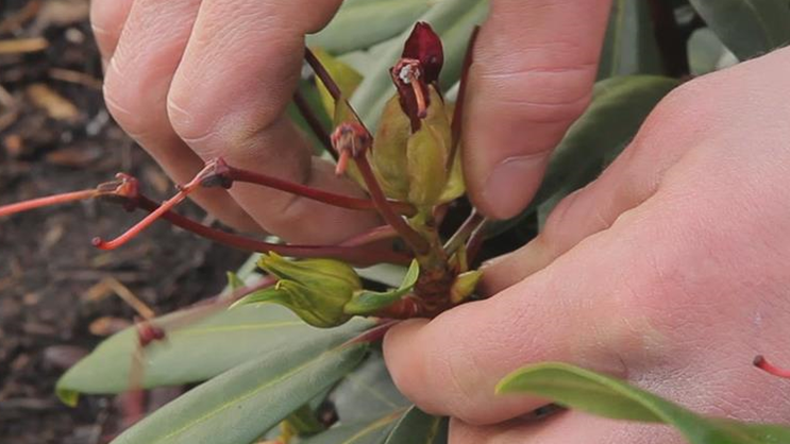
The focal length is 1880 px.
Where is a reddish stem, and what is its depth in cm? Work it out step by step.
Position in the image: (255, 244)
Edges: (100, 195), (406, 263)
Apparent size = √((406 − 100)² + (263 − 195)²) = 313 px
Physical size ≈ 4.9 cm
Distance = focal length × physical size / apparent size = 1880 × 4.9 / 313 = 29.4 cm
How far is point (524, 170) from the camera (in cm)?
30.8
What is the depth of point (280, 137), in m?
0.302
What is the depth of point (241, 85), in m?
0.288
